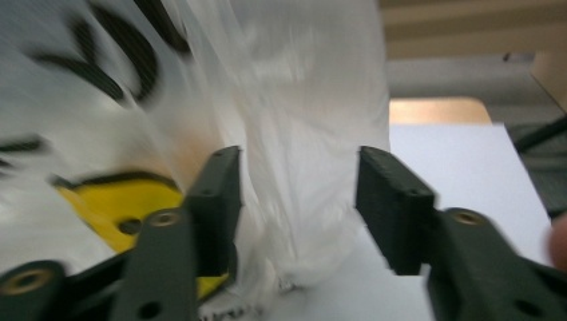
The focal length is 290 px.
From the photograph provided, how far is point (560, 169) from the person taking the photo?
1.116 m

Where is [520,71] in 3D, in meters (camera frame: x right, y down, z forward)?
(1.410, -0.530, 1.700)

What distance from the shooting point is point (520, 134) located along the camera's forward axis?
1.287 metres

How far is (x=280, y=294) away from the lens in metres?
0.214

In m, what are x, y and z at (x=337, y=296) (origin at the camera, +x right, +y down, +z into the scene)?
(0.040, 0.097, 0.208)

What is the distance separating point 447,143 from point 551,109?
1.557 m

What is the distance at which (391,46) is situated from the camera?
52.11 inches

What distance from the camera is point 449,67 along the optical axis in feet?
6.309

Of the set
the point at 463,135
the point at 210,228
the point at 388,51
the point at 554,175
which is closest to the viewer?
the point at 210,228

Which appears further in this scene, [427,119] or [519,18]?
[519,18]

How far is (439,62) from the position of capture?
2.016 m

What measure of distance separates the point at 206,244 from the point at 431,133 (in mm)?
324

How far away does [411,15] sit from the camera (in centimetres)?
122.7

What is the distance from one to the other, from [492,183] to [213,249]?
0.905ft

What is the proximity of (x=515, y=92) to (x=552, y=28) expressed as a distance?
1.603ft

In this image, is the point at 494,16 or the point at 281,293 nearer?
the point at 281,293

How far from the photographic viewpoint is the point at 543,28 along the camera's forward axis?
1129mm

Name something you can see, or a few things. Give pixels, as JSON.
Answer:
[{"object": "bag", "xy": [301, 134]}]
